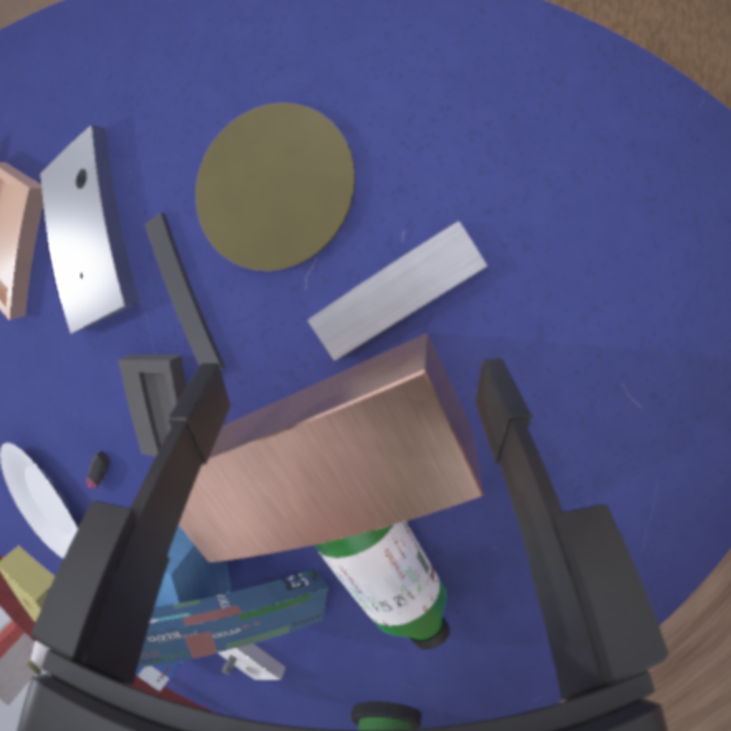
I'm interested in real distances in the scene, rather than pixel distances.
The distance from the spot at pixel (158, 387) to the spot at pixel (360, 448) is 15.8 cm.
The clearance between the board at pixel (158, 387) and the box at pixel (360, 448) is 0.7 cm.
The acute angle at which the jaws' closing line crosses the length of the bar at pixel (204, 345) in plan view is 69 degrees.
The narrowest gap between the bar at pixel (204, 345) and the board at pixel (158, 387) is 1.4 cm.
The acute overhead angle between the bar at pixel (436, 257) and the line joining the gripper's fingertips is 33 degrees.
